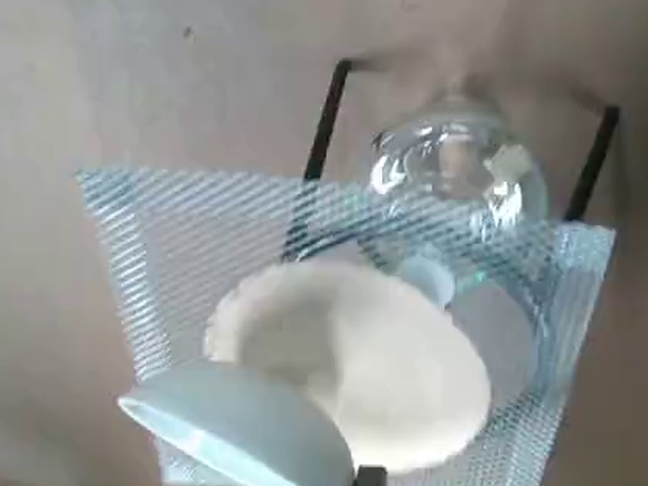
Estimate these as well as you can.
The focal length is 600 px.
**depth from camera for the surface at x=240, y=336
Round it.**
17 centimeters.

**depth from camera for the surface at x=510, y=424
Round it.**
16 centimeters.

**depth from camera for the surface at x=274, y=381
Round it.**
14 centimeters.

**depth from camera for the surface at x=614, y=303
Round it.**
27 centimeters.

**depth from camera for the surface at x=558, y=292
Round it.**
14 centimeters.

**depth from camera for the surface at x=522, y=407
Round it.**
16 centimeters.

